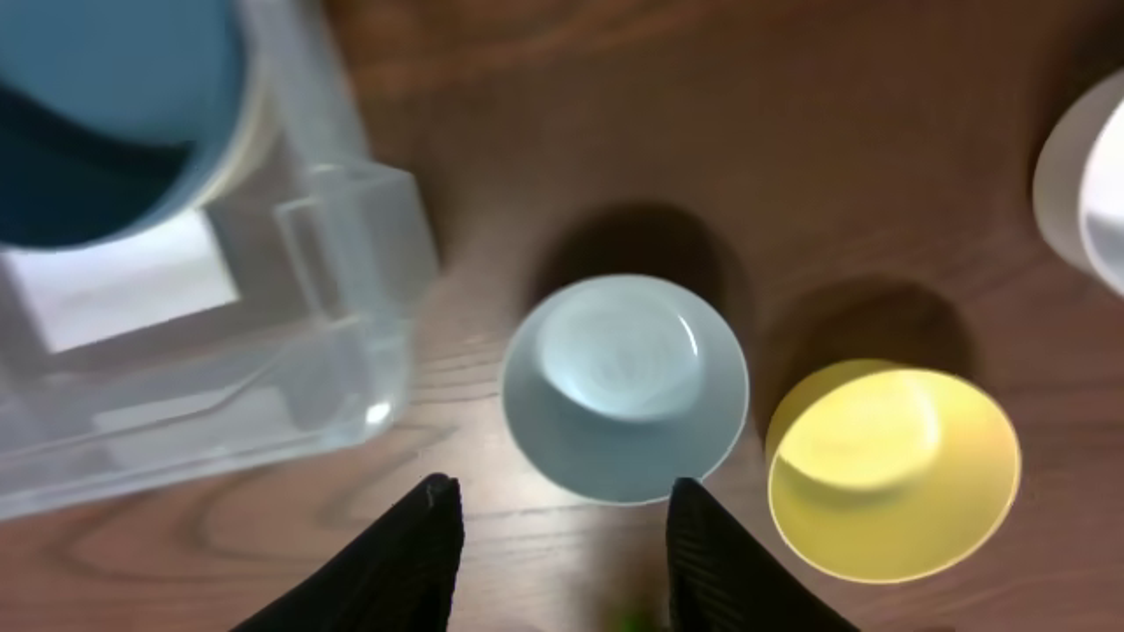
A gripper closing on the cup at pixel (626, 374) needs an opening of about 12 cm.
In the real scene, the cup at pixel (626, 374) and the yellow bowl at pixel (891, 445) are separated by 15 cm, point to point.
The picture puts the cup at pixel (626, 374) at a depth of 32 cm.
